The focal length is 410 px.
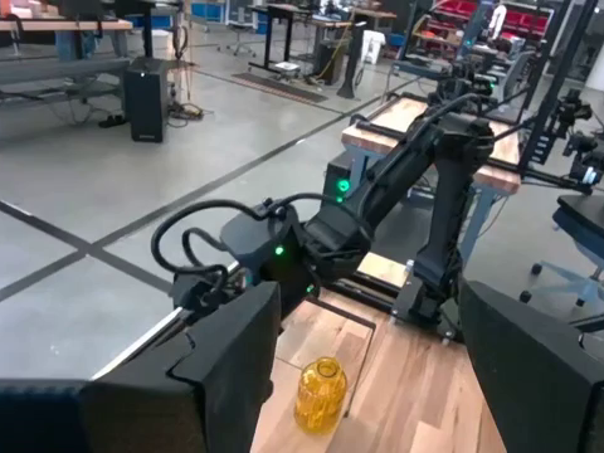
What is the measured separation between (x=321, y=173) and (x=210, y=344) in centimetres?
350.2

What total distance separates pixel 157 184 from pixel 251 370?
3.118 meters

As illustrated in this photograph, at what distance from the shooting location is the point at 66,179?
2889mm

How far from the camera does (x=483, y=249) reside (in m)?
2.651

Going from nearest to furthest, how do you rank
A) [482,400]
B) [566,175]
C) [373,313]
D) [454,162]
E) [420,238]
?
[454,162] → [482,400] → [373,313] → [566,175] → [420,238]

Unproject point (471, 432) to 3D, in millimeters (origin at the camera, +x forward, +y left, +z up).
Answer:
(594, -258, -314)

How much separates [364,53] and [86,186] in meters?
4.608

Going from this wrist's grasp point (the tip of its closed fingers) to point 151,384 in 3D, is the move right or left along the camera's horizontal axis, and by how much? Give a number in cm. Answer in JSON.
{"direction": "left", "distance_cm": 4.1}

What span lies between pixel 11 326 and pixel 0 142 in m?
2.068

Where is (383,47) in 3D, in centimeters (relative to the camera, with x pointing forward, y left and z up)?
(605.0, -123.0, 270.1)

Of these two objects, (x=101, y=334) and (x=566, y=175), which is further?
(x=101, y=334)

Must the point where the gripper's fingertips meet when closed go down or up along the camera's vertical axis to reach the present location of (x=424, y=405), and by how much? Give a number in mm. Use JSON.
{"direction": "down", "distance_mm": 265}

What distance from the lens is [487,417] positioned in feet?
2.030

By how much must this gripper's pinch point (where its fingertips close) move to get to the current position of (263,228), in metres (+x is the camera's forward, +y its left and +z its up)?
(0.298, 0.057, 0.018)

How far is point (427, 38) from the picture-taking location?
3.175 meters

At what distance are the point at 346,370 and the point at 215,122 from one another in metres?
3.931

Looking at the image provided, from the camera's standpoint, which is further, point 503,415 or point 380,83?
point 380,83

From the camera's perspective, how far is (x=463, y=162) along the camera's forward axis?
54.0 cm

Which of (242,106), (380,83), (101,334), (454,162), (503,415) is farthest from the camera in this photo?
(380,83)

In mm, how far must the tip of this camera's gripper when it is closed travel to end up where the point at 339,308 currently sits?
696

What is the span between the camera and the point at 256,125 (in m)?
4.370

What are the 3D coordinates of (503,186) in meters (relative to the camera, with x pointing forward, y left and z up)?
(1.573, -0.815, 0.160)

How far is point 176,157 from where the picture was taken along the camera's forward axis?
135.16 inches

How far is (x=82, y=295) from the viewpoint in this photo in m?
1.963

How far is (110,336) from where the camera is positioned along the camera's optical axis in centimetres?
176.7

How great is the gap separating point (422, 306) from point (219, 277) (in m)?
0.486

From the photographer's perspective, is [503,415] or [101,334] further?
[101,334]
